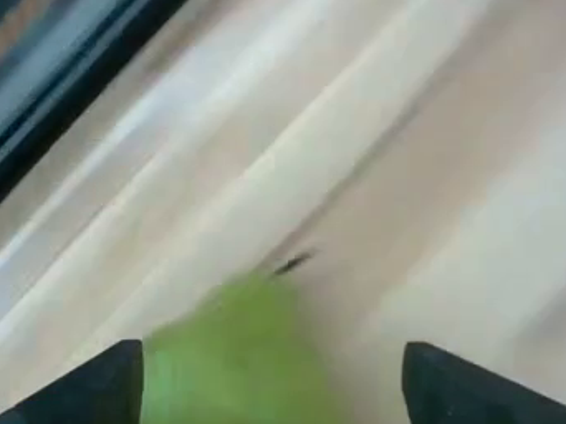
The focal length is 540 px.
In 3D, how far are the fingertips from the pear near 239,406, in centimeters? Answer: 6.9 cm.
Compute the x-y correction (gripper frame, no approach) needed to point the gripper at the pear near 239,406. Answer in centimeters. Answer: Left: 0.6 cm; down: 4.6 cm.
